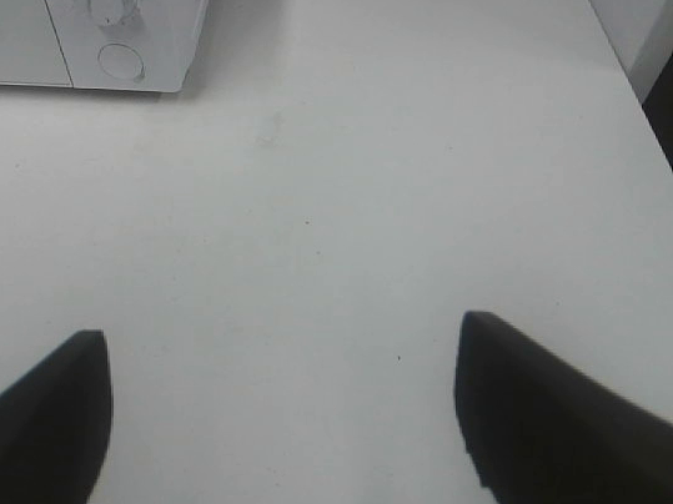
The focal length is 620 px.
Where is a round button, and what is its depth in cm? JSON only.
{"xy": [119, 60], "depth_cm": 49.5}
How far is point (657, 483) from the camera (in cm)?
6.4
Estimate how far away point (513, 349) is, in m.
0.100
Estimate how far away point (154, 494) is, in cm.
33.2
